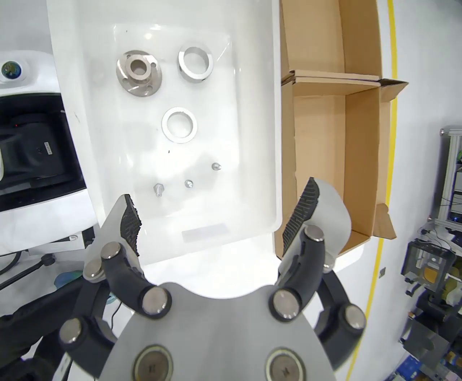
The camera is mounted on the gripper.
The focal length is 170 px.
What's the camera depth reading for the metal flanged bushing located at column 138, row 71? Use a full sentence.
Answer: The camera sees the metal flanged bushing located at column 138, row 71 at a depth of 8.4 inches.
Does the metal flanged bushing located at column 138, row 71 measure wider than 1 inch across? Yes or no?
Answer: yes
